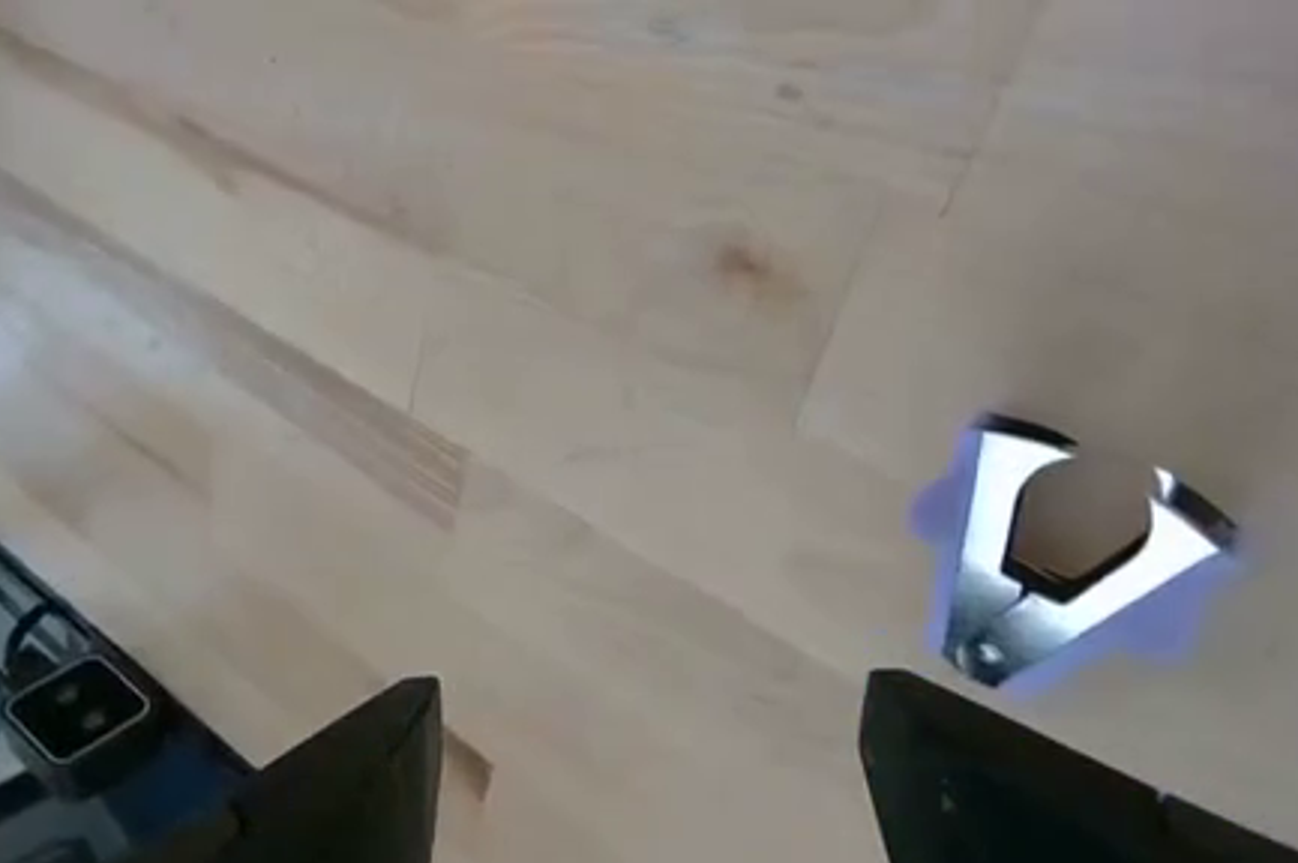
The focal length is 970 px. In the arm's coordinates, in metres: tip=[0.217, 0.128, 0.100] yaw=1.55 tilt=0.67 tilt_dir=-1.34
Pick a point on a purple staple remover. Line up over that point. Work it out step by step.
Purple staple remover: at (990, 573)
Spot straight below the gripper: (940, 442)
Gap right in the image ≈ 0.016 m
Gap up in the image ≈ -0.016 m
Image right, in the arm's axes = (cos(yaw), sin(yaw)) = (cos(1.55), sin(1.55)) = (0.021, 1.000)
Image up, in the arm's axes = (-sin(yaw), cos(yaw)) = (-1.000, 0.021)
Move = gap right * image right + gap up * image up = 0.016 * (0.021, 1.000) + (-0.016) * (-1.000, 0.021) = (0.016, 0.016) m
Target = tip + move = (0.217, 0.128) + (0.016, 0.016) = (0.233, 0.144) m
Distance to move = sqrt(0.016^2 + 0.016^2) = 0.023 m
Lined up already (within 0.02 m)? 0.023 >= 0.02, so no
